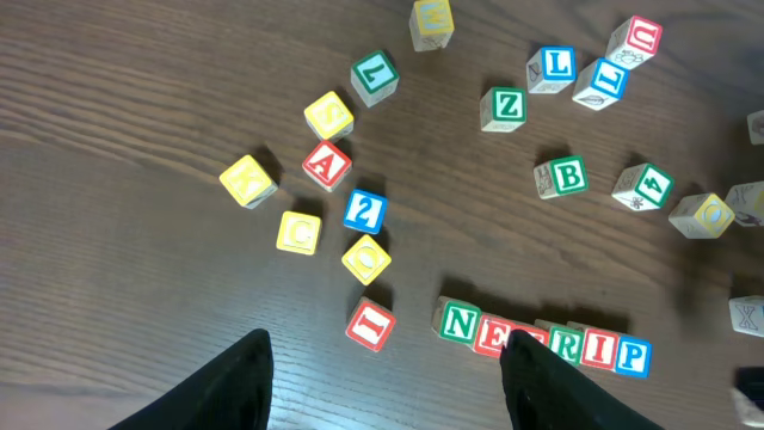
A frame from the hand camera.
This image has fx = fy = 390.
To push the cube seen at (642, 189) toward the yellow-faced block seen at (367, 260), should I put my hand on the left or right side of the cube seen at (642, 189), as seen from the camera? Right
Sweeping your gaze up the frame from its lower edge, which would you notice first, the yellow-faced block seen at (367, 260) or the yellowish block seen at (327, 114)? The yellow-faced block
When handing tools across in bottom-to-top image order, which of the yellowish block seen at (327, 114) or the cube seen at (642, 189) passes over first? The cube
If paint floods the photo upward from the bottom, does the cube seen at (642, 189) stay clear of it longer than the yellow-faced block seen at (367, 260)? Yes
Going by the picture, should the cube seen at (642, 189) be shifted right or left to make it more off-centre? Right
